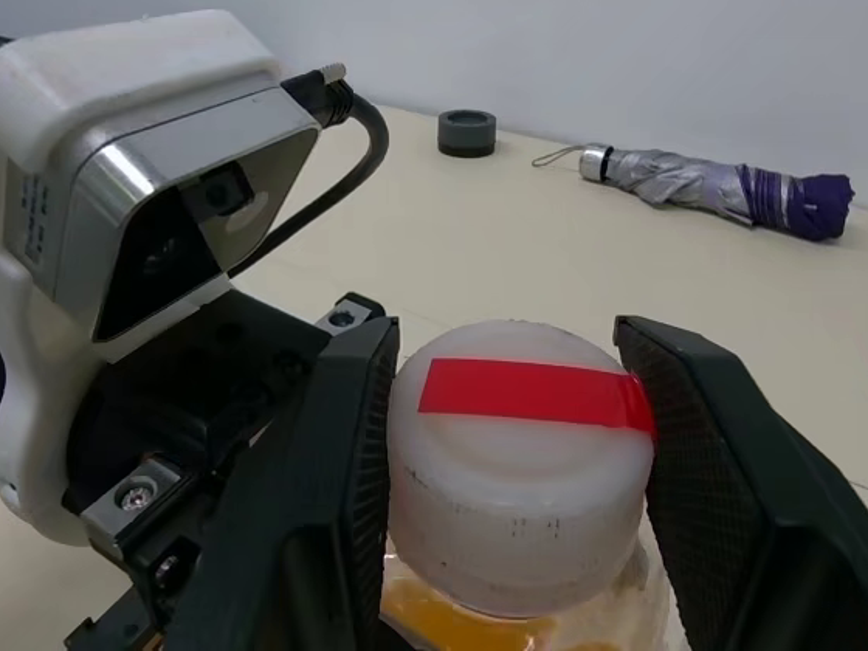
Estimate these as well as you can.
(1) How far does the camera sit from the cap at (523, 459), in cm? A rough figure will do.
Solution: 8 cm
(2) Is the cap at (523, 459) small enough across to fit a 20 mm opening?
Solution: No
